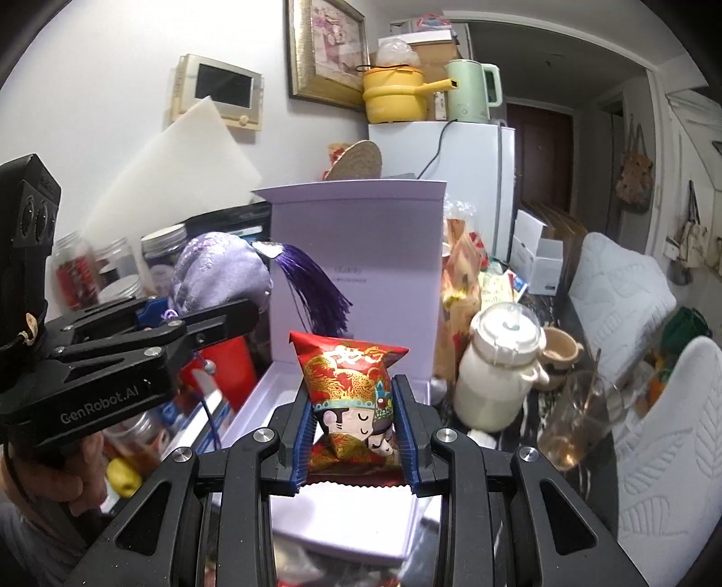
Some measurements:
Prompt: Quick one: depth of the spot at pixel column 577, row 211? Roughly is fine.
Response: Around 246 centimeters.

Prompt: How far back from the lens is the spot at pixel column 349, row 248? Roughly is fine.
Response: Around 33 centimeters.

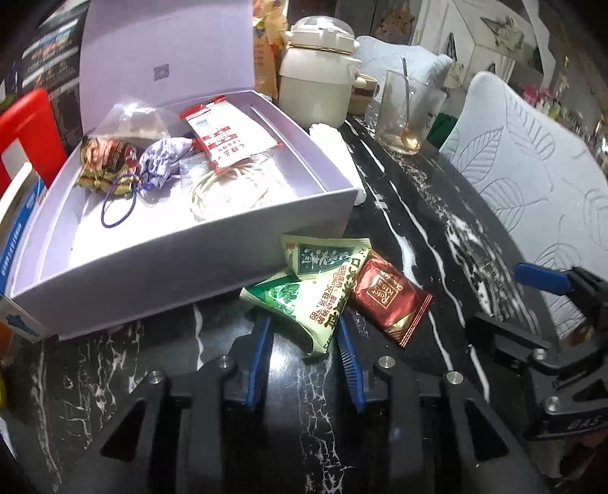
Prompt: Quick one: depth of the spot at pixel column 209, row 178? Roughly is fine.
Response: Around 16 centimeters.

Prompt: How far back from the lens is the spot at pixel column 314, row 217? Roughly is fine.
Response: Around 12 centimeters.

